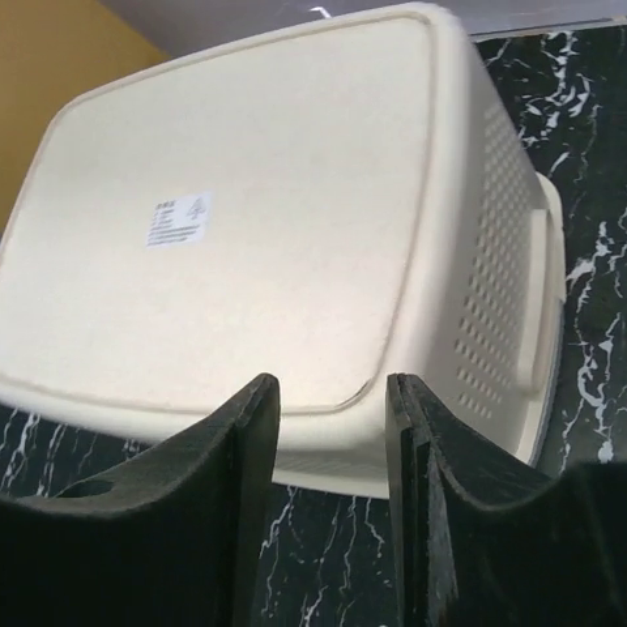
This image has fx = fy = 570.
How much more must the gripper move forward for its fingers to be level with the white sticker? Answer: Approx. 16.5 cm.
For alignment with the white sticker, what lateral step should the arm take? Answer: Close to 9.2 cm left.
